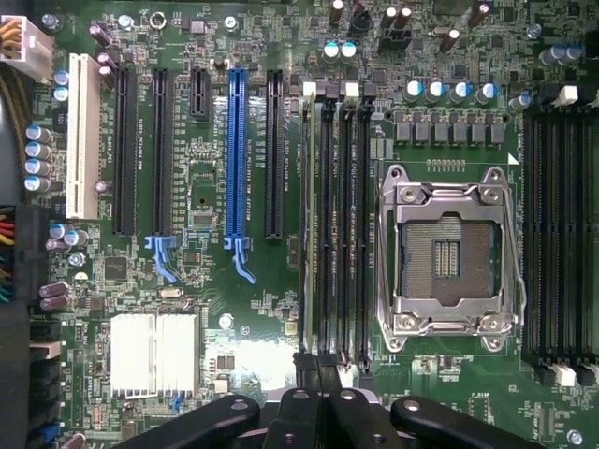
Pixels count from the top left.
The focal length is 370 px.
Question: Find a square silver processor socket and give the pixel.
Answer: 448,253

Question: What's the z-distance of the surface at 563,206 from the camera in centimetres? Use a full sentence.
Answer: The distance between the lens and the surface at 563,206 is 20.5 centimetres.

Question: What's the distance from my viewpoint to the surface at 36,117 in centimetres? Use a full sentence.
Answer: Along the camera's viewing axis, the surface at 36,117 is 20.4 centimetres out.

